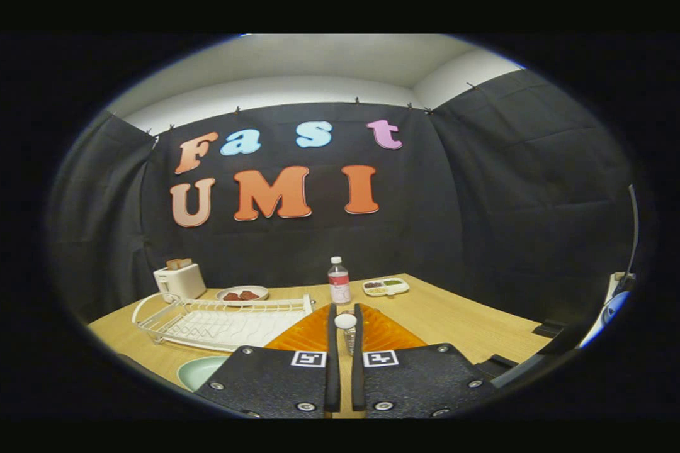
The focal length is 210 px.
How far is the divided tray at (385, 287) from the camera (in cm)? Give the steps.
True size: about 16.3 cm
Edges: (362, 288), (409, 285)
Apparent size = sqrt((409 - 362)^2 + (288 - 285)^2) = 47 px
Distance = focal length * true size / apparent size = 210 * 16.3 / 47 = 72.8 cm
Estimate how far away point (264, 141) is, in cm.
79.6
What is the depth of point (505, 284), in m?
0.67
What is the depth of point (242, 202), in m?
0.80
